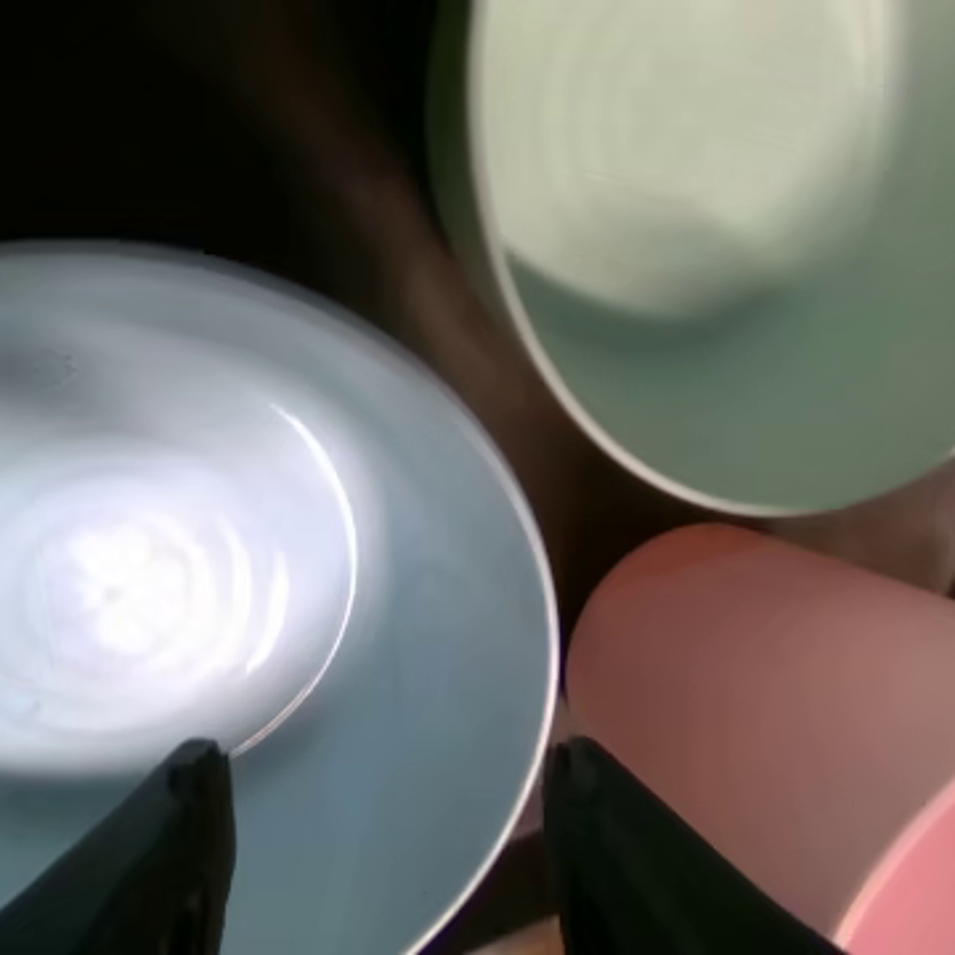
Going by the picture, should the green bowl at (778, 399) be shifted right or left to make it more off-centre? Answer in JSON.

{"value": "right"}

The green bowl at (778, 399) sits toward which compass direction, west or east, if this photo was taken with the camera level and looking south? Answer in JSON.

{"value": "west"}

